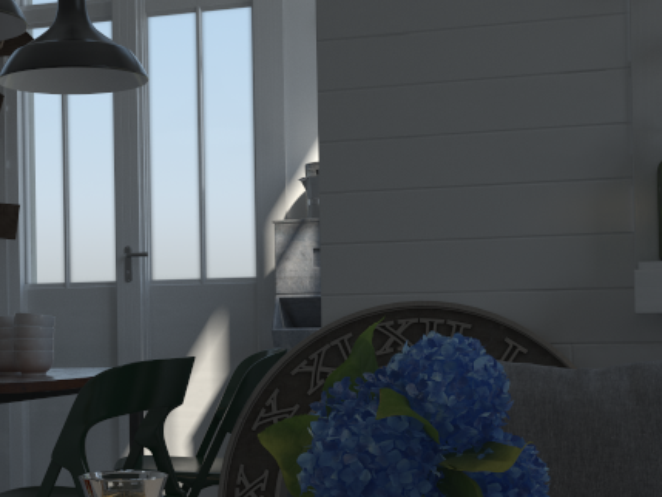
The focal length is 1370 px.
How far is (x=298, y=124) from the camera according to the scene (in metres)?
6.48

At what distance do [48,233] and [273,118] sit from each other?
1313mm

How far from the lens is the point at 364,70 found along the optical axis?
400 centimetres

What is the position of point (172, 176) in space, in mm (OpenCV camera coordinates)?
(-777, -352, 6680)

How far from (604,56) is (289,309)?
235 cm

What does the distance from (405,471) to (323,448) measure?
0.07 m

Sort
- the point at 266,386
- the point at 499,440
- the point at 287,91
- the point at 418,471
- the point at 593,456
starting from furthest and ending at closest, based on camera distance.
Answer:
the point at 287,91, the point at 266,386, the point at 593,456, the point at 499,440, the point at 418,471

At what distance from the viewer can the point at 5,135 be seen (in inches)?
269

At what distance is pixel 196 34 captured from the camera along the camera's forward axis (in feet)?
21.9

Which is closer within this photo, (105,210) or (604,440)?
(604,440)

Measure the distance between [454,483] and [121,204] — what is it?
5.60 metres

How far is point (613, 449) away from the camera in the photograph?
124 inches

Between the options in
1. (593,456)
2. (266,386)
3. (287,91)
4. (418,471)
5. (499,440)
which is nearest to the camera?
(418,471)

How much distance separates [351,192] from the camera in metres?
4.00

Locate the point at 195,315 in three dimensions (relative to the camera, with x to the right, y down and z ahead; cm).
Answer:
(-66, 32, 660)

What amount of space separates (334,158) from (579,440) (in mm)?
1218

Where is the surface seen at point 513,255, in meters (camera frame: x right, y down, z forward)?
(0.50, 0.02, 3.88)

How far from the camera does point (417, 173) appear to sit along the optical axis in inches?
156

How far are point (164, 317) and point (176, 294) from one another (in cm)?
13

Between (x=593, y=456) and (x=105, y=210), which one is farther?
(x=105, y=210)

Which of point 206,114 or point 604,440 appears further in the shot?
point 206,114

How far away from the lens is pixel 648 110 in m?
3.81

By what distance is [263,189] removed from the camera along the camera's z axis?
649 cm
